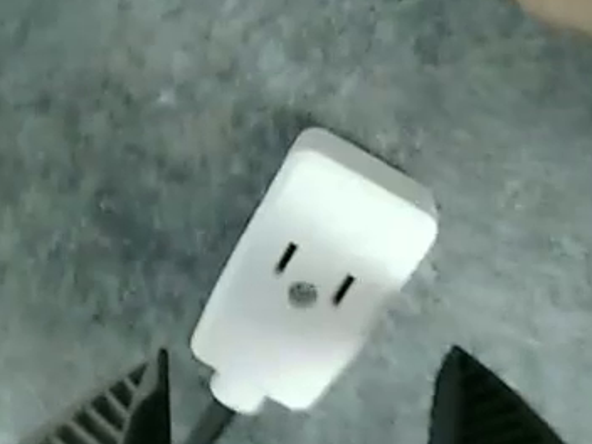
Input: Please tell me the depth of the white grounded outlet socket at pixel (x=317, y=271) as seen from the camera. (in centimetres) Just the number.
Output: 14.3
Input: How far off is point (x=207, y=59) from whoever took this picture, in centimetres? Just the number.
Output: 15.1
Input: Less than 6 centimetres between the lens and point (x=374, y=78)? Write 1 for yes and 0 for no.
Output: 0
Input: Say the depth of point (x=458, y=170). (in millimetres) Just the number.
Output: 153
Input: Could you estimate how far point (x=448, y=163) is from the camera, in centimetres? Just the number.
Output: 15.3
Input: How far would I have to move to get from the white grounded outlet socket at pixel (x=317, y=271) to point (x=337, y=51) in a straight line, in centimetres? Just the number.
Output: 4.3
